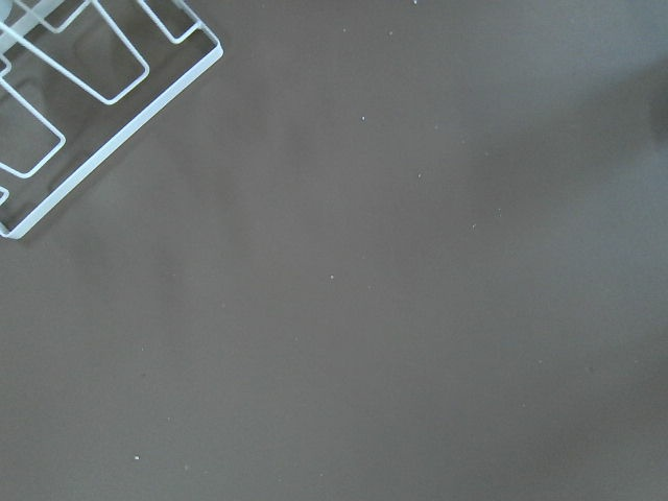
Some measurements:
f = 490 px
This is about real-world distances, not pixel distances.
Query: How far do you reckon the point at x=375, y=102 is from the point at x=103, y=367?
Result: The distance is about 301 mm.
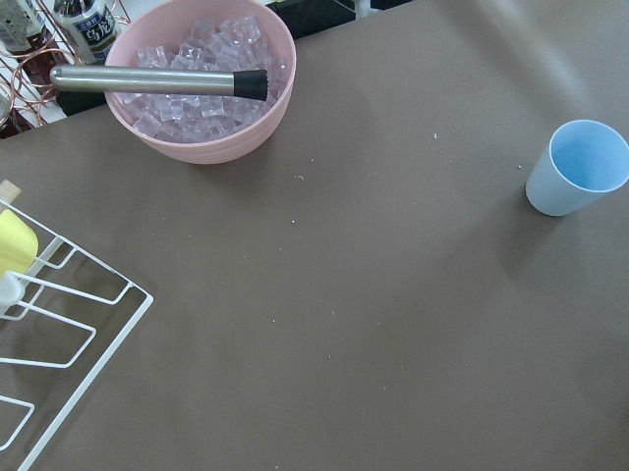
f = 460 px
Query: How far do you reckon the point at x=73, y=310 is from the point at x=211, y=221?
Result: The distance is about 168 mm.
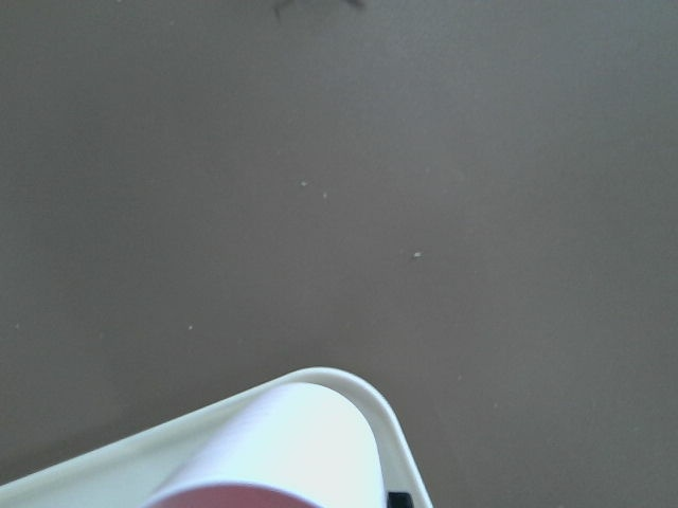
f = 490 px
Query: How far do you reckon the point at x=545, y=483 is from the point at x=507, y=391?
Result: The distance is about 41 mm.
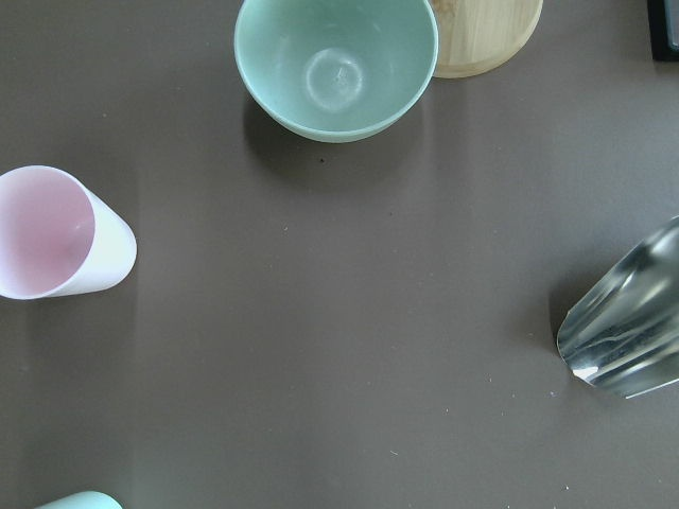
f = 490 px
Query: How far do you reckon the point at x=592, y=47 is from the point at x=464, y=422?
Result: The distance is about 305 mm.
